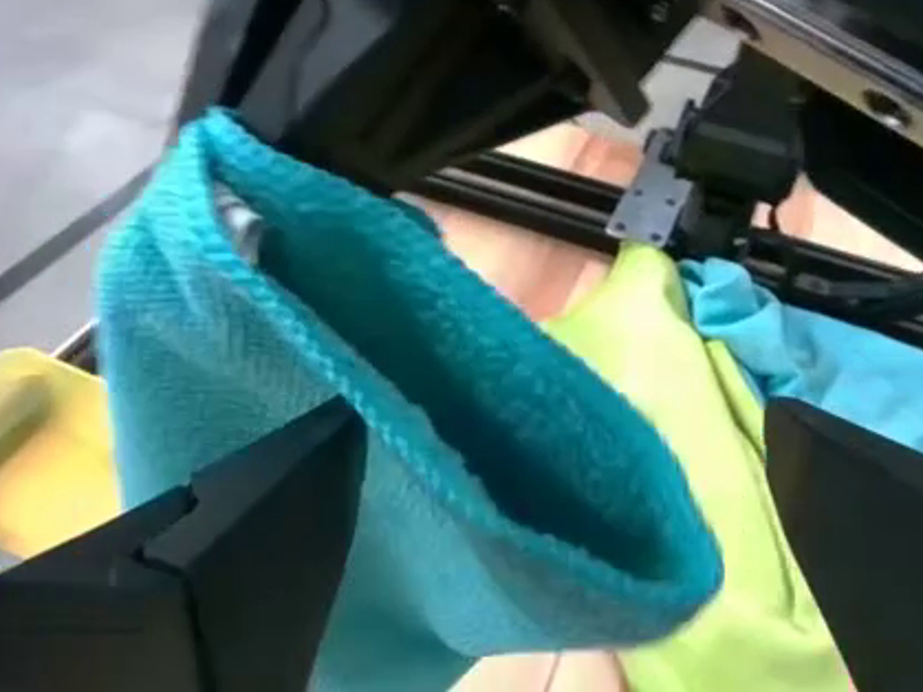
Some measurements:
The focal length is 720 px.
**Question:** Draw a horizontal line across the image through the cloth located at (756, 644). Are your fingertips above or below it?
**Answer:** In the image, the fingertips are above the cloth located at (756, 644).

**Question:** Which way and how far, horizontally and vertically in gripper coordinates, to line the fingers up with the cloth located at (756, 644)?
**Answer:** To center the cloth located at (756, 644) on the tool axis, the gripper moves 126 mm right and 247 mm down.

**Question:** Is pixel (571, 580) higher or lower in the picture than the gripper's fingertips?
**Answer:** In the picture, pixel (571, 580) appears lower than the gripper's fingertips.

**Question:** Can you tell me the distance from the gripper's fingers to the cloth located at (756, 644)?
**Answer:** The gap between the jaw tips and the cloth located at (756, 644) is about 341 mm.

